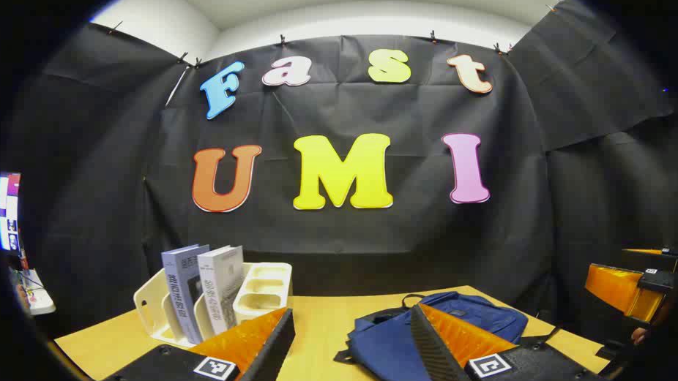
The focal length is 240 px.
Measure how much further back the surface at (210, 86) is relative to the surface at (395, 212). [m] 0.157
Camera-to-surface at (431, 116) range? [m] 0.785
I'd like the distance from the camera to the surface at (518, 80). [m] 0.662
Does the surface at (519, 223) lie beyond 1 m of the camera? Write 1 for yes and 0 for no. 0
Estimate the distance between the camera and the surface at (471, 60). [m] 0.765
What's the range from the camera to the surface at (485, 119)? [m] 0.713
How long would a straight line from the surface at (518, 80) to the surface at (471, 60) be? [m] 0.236
